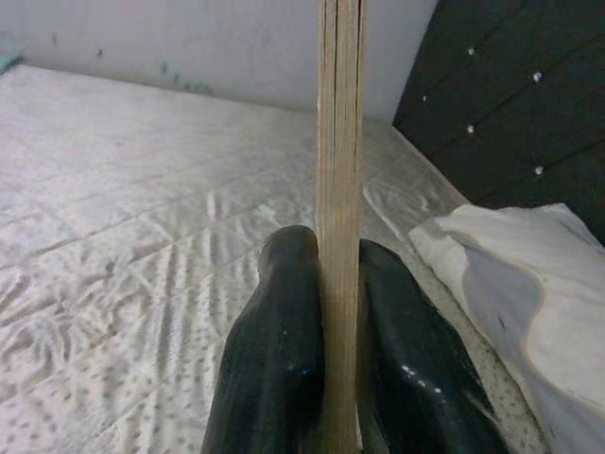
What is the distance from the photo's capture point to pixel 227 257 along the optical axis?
2.187 feet

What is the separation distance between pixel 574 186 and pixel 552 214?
0.100m

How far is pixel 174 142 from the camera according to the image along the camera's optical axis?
961 millimetres

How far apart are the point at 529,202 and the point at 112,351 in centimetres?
91.0

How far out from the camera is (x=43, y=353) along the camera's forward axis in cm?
45.6

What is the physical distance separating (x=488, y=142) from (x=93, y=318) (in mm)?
997

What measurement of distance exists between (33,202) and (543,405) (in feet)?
2.773

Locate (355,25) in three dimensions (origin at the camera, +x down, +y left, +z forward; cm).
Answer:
(-4.2, -1.1, 8.1)

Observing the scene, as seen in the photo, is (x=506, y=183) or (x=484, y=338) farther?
(x=506, y=183)

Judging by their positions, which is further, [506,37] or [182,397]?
[506,37]

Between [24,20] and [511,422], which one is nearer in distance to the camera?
[511,422]

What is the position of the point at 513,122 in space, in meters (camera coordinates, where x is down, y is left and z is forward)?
(-0.257, -0.522, 0.965)

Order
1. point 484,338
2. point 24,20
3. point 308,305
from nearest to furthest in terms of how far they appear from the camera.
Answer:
point 308,305, point 484,338, point 24,20

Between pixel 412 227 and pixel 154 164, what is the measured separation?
60.6 centimetres

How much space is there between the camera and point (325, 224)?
3.18 inches

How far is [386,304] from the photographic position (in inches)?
2.69

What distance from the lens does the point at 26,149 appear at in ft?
2.588

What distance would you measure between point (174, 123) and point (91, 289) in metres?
0.626

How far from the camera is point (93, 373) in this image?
450 mm

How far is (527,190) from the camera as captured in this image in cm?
91.9

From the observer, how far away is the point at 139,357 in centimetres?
47.9

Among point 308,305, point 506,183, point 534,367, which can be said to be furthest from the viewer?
point 506,183

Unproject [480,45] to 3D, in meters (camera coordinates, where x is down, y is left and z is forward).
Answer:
(-0.501, -0.489, 1.077)
